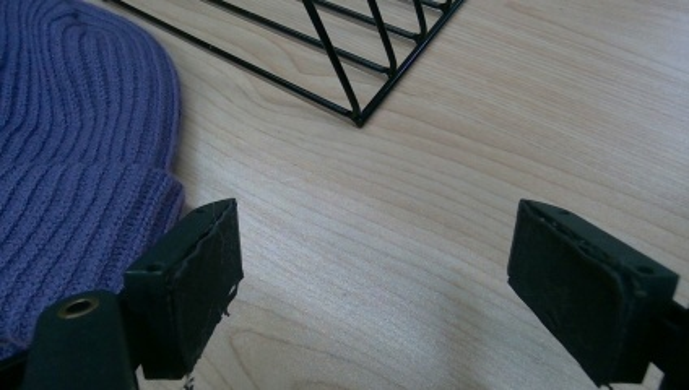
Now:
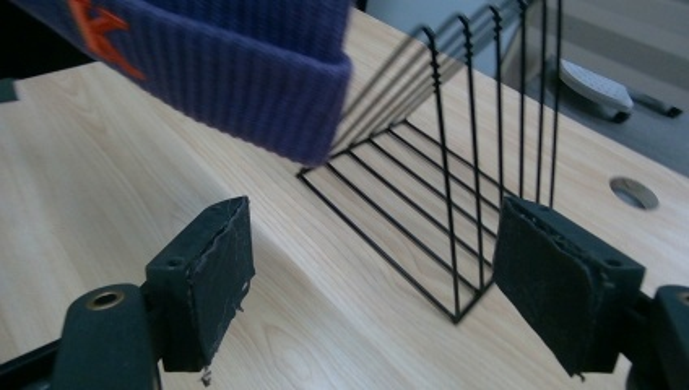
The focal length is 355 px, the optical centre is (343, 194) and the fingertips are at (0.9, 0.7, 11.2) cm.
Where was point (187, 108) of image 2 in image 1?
out of view
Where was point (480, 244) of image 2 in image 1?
[374, 9]
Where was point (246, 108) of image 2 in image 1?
out of view
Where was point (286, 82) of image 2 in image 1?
out of view
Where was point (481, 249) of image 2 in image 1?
[379, 15]
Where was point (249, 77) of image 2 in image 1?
out of view
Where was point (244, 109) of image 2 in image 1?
out of view
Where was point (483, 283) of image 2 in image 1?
[395, 66]
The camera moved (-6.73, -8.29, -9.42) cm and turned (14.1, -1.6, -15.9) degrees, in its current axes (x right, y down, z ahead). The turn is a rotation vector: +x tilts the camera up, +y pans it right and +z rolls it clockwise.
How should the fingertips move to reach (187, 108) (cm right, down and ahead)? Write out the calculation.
In image 1: out of view, so can't triangulate
Depth: about 18.2 cm
Right of the camera = (x - centre x) * depth / focal length = (187 - 343) * 18.2 / 355 = -8.0 cm
Down from the camera = (y - centre y) * depth / focal length = (108 - 194) * 18.2 / 355 = -4.4 cm
Offset = (right, down, depth) - fingertips = (-8.0, -4.4, 18.2) - (0.9, 0.7, 11.2) = (-8.9, -5.1, 7.0) cm
Between the fingers? no
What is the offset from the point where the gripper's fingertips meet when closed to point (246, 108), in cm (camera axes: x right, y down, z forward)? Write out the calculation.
In image 1: out of view, so can't triangulate
Depth: about 17.4 cm
Right of the camera = (x - centre x) * depth / focal length = (246 - 343) * 17.4 / 355 = -4.8 cm
Down from the camera = (y - centre y) * depth / focal length = (108 - 194) * 17.4 / 355 = -4.2 cm
Offset = (right, down, depth) - fingertips = (-4.8, -4.2, 17.4) - (0.9, 0.7, 11.2) = (-5.7, -4.9, 6.2) cm
Between the fingers? no
